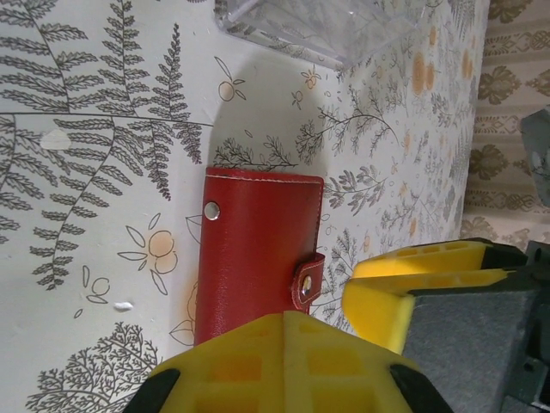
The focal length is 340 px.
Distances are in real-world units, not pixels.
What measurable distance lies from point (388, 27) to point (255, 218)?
20.8cm

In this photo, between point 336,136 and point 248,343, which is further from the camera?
point 336,136

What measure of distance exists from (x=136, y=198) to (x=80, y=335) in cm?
4.7

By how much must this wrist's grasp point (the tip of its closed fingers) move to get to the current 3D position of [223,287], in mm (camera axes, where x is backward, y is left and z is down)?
(-34, 23, -4)

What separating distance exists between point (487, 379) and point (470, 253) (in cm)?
6.2

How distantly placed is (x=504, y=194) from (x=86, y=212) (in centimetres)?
71.6

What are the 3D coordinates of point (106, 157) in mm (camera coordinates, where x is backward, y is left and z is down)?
(-104, 54, -15)

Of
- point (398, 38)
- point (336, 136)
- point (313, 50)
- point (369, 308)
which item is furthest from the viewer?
point (398, 38)

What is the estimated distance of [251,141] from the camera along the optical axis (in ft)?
0.51

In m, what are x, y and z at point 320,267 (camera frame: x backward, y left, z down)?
(-0.176, -0.023, 0.032)

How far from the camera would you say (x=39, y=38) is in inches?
3.41

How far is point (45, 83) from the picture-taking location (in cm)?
8.9

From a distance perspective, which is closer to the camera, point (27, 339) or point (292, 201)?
point (27, 339)

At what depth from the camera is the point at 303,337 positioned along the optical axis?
0.07 m

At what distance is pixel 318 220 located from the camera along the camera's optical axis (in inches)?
7.15

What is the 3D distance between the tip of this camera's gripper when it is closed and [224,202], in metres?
0.05

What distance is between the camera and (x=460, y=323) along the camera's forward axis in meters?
0.11

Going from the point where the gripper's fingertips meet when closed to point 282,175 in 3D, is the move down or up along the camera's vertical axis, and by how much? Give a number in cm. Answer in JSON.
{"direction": "up", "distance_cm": 4.8}

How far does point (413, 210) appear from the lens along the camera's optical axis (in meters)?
0.37

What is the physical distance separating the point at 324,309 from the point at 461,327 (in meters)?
0.13

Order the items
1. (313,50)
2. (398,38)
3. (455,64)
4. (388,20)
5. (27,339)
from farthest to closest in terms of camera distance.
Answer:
(455,64) > (398,38) > (388,20) > (313,50) > (27,339)

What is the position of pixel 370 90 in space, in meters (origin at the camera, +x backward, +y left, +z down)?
(-0.245, -0.068, -0.085)

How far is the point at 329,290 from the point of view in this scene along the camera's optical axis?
0.780ft

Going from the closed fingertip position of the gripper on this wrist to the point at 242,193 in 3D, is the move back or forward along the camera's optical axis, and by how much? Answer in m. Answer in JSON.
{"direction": "forward", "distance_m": 0.031}

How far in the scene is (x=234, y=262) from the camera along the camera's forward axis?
12.8 cm

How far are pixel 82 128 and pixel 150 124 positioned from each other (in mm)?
23

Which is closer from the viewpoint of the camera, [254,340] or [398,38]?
[254,340]
